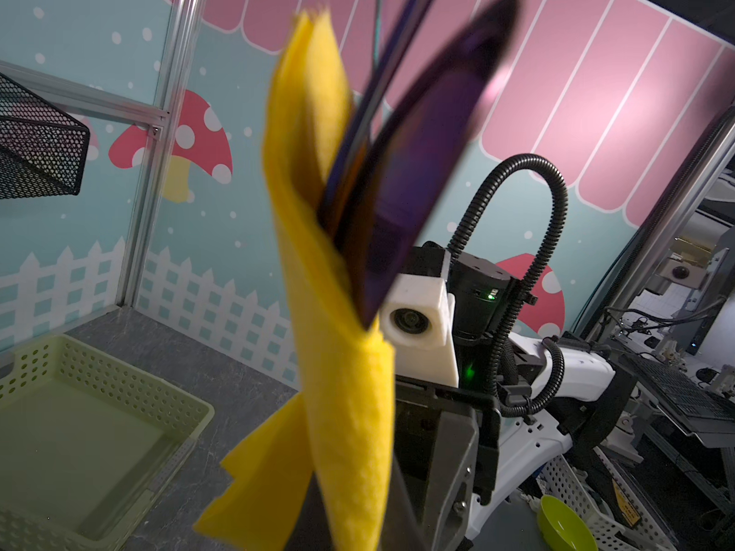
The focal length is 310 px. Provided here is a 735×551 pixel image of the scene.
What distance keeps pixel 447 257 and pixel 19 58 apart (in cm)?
62.9

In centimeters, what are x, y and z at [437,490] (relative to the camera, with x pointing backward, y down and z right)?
(-14.6, 9.2, 3.2)

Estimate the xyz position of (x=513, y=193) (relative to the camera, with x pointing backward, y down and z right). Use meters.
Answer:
(-0.629, -0.157, 0.293)

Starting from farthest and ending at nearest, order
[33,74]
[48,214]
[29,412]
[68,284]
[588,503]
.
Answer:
[588,503]
[68,284]
[48,214]
[29,412]
[33,74]

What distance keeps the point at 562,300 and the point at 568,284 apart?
34 millimetres

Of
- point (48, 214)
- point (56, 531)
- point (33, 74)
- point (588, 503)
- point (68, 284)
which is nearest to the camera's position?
point (56, 531)

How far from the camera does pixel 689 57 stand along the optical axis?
0.553 meters

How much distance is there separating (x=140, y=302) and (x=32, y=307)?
23.0cm

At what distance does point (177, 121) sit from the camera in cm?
65.6

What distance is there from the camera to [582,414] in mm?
431

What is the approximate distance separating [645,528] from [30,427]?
121.3cm

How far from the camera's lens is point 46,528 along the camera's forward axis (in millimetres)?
305

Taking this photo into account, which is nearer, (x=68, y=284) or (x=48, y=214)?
(x=48, y=214)

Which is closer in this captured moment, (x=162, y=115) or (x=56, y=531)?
(x=56, y=531)

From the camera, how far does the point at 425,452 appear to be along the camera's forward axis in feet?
0.614

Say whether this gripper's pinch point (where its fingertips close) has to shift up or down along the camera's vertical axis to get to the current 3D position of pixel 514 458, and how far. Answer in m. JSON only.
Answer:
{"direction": "down", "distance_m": 0.193}

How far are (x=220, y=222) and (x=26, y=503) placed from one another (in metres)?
0.511

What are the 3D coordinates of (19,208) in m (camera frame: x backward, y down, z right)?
(-0.469, -0.101, -0.559)

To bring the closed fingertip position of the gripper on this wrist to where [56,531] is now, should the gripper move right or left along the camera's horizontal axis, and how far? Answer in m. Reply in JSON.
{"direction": "left", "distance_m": 0.309}

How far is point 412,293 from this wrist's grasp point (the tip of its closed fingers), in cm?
7.4

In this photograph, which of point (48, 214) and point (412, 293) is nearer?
point (412, 293)

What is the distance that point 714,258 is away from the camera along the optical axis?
22.90 inches

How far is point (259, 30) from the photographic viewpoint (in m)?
0.599

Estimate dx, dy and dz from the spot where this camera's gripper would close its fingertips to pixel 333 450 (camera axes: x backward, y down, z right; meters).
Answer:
(0.033, -0.015, -0.002)

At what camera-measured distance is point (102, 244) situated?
2.111 feet

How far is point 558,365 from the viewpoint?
0.344 m

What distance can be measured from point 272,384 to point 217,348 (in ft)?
0.625
